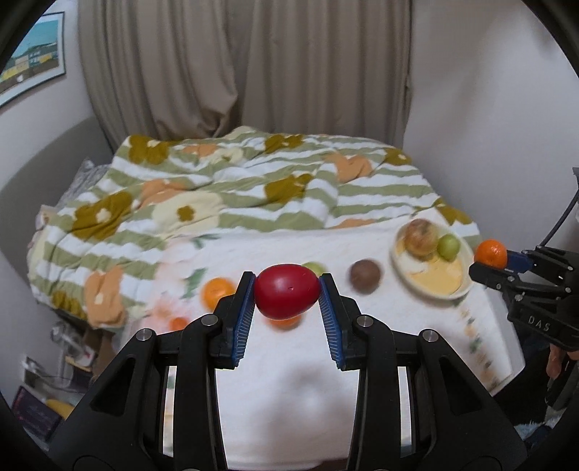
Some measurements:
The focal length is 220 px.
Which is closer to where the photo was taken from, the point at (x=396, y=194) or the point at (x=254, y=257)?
The point at (x=254, y=257), by the look of it.
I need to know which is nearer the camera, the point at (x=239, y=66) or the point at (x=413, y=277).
The point at (x=413, y=277), I think.
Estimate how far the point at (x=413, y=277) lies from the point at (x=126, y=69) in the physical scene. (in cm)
About 172 centimetres.
